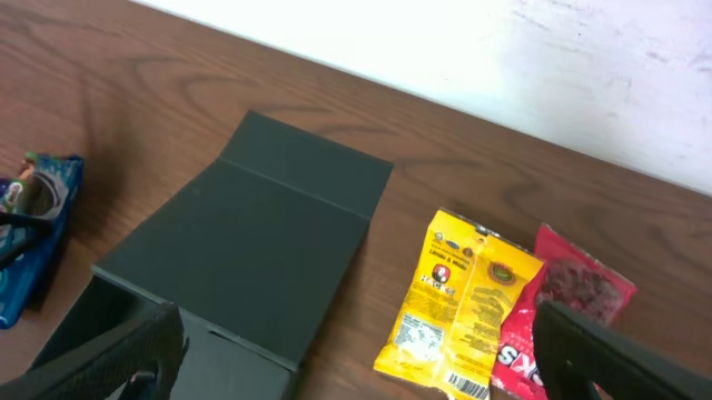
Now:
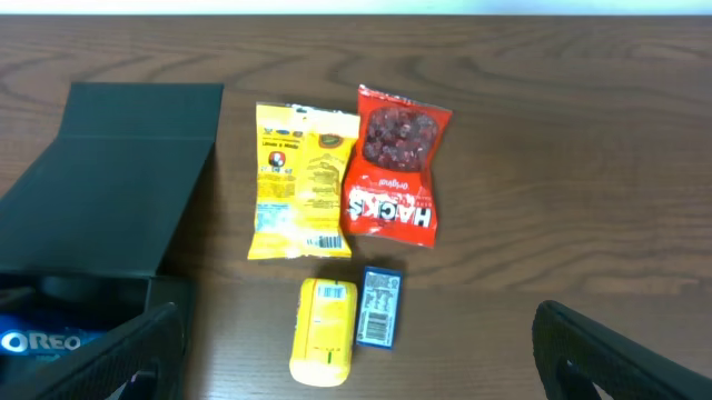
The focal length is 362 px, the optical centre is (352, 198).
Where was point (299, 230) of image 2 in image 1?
[445, 363]
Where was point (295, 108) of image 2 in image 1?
[476, 227]
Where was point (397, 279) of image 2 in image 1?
out of view
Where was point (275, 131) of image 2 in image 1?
[445, 241]
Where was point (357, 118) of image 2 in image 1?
[540, 262]
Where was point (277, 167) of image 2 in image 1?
[439, 282]
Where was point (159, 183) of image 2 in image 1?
[310, 252]
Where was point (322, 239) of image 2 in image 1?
[467, 384]
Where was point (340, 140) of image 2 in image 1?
[513, 278]
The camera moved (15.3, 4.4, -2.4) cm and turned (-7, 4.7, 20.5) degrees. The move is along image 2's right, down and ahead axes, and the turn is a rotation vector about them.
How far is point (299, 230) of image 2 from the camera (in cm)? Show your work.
Match in image 1: (445, 363)
Lens distortion: small
Corrected for the turn = (445, 363) rotated by (7, -4.7, -20.5) degrees = (452, 276)
Shift in x = 452 − 299 = 153 px
Pixels from centre = 452 − 352 = 100 px
Depth = (focal length × move right − pixels from centre × move ahead) ÷ shift = (362 × 15.3 − 100 × (-2.4)) ÷ 153 = (5538.6 − (-240)) ÷ 153 = 5778.6 ÷ 153 = 37.8 cm
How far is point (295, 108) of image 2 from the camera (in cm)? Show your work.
Match in image 1: (476, 227)
Lens distortion: small
Corrected for the turn = (476, 227) rotated by (7, -4.7, -20.5) degrees = (439, 144)
Shift in x = 439 − 295 = 144 px
Pixels from centre = 439 − 352 = 87 px
Depth = (focal length × move right − pixels from centre × move ahead) ÷ shift = (362 × 15.3 − 87 × (-2.4)) ÷ 144 = (5538.6 − (-208.8)) ÷ 144 = 5747.4 ÷ 144 = 39.9 cm
